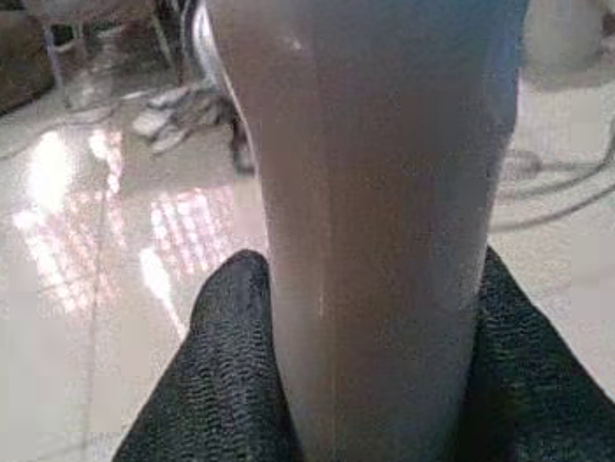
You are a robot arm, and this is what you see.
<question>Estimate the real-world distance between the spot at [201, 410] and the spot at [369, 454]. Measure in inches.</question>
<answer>Approximately 0.6 inches.</answer>
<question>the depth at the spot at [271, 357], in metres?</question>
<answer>Approximately 0.068 metres.</answer>
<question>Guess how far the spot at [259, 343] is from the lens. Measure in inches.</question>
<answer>Approximately 2.7 inches.</answer>
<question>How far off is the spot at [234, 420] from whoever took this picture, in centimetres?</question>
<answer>Approximately 6.1 centimetres.</answer>
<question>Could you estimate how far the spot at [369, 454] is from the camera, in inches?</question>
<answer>Approximately 2.6 inches.</answer>
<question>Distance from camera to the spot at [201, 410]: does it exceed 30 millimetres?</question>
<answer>Yes.</answer>
